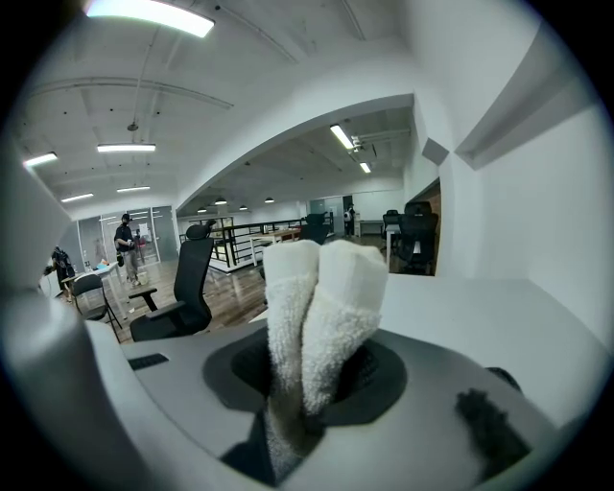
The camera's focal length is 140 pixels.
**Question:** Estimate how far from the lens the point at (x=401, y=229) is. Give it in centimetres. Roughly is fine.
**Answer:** 172

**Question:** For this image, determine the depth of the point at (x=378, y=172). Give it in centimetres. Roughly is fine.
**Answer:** 486

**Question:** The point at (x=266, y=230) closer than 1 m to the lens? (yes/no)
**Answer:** no

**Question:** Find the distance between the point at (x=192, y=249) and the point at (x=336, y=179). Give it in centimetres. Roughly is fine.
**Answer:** 530

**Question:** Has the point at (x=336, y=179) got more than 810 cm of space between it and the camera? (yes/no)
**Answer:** no

